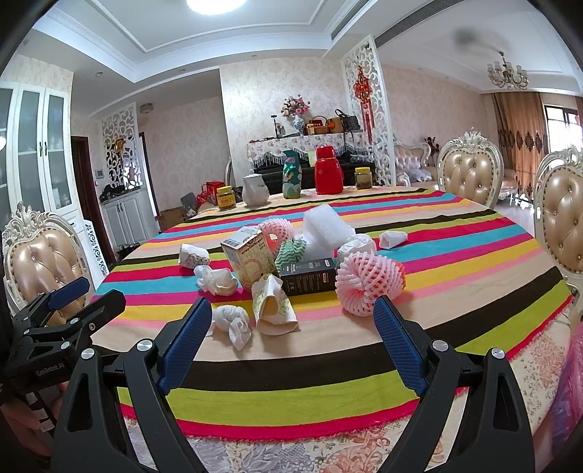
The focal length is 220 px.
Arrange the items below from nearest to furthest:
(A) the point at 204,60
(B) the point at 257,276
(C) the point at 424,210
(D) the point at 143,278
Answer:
(B) the point at 257,276, (D) the point at 143,278, (C) the point at 424,210, (A) the point at 204,60

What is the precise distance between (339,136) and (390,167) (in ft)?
2.571

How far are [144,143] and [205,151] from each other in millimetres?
1331

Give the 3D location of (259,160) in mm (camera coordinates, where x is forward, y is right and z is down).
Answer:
(2594, -417, -974)

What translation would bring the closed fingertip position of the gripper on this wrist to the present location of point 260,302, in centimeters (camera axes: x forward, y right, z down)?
(14.8, -4.4, 4.2)

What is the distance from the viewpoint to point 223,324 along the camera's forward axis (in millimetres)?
261

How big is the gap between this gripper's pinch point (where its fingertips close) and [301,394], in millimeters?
121

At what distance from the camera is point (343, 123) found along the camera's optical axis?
266.4cm

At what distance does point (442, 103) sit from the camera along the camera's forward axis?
298.3cm

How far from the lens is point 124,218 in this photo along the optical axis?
277.8 cm

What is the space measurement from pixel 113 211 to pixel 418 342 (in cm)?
395.2

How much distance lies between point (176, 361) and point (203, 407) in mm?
149

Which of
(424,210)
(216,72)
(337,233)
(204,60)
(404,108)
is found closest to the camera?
(337,233)

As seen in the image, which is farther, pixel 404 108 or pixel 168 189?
pixel 168 189

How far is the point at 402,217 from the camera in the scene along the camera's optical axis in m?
0.621

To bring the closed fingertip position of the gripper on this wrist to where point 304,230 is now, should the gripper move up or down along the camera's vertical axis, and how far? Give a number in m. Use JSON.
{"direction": "up", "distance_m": 0.056}

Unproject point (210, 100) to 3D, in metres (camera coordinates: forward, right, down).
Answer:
(3.228, -1.489, -2.492)

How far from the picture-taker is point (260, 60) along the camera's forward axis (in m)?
2.419

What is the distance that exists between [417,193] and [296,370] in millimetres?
948

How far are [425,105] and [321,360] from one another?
4.425m

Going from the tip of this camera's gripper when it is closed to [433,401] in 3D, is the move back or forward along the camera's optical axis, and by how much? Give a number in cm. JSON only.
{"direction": "back", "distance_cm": 8.2}

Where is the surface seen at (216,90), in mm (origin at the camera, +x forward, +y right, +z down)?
(3053, -1331, -2585)

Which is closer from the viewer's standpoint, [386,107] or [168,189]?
[386,107]

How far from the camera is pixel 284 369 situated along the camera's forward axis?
21.0 cm

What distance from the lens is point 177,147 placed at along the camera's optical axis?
135.62 inches

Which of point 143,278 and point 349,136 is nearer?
point 143,278

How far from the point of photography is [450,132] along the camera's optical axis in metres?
3.175
